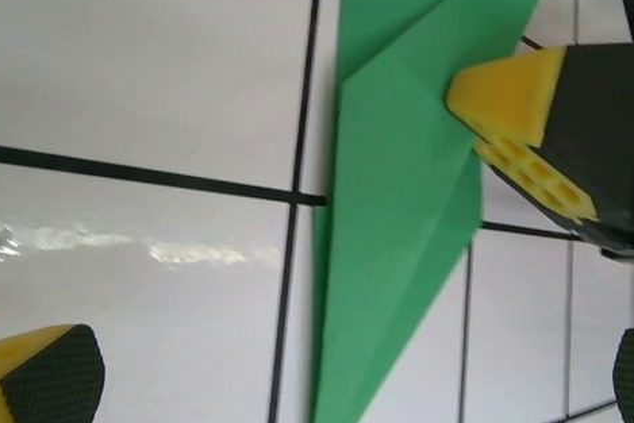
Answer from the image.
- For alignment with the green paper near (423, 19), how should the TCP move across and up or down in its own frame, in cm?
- right by 2.6 centimeters, up by 2.8 centimeters
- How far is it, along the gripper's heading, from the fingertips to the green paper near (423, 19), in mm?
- 138 millimeters
